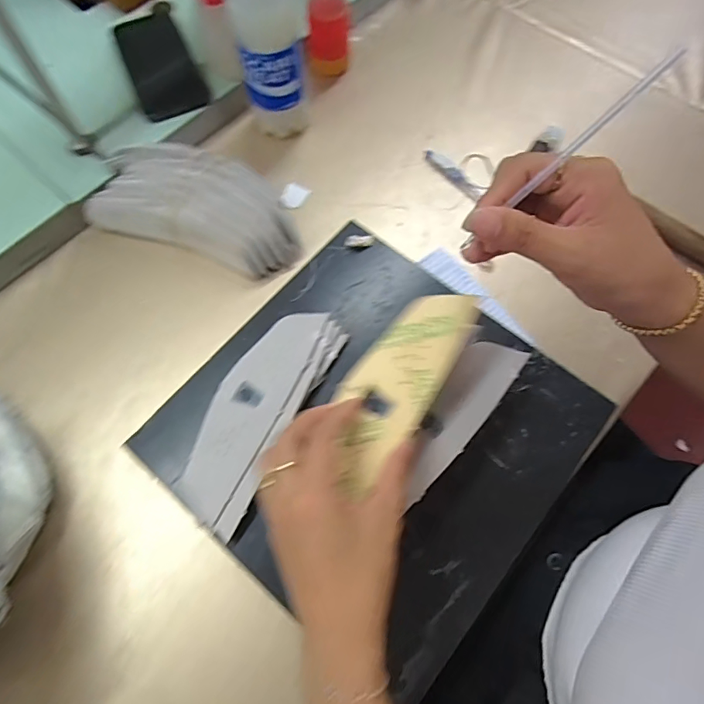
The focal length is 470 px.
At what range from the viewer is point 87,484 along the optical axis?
1.326ft

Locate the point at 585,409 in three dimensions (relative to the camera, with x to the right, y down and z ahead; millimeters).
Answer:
(202, 50, 403)

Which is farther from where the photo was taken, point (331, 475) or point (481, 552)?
point (481, 552)

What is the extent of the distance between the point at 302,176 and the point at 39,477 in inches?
15.15

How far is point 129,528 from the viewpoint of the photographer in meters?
0.40

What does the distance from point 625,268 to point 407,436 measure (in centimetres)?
15.6

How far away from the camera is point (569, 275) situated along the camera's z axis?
0.25 metres

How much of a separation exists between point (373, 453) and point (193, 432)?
17.4 centimetres

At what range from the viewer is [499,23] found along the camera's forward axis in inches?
24.05

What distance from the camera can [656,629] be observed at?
216mm

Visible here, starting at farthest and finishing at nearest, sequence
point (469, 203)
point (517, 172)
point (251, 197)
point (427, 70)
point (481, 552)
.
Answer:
point (427, 70) → point (469, 203) → point (251, 197) → point (481, 552) → point (517, 172)

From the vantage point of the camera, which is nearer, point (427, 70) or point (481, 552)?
point (481, 552)

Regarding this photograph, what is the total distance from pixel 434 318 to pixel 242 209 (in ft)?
0.76

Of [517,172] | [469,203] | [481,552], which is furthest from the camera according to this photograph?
[469,203]

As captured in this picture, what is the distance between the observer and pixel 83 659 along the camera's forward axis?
1.196 ft

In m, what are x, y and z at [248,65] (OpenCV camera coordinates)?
(-0.101, -0.281, 0.458)

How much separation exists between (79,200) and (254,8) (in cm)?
25.4

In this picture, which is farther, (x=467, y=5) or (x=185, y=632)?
(x=467, y=5)

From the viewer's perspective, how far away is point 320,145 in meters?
0.53

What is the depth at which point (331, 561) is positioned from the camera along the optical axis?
0.24 m

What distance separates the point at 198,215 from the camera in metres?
0.45

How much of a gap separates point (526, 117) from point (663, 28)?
0.818 feet

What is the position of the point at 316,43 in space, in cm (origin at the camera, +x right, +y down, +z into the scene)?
(-4.3, -36.5, 55.2)
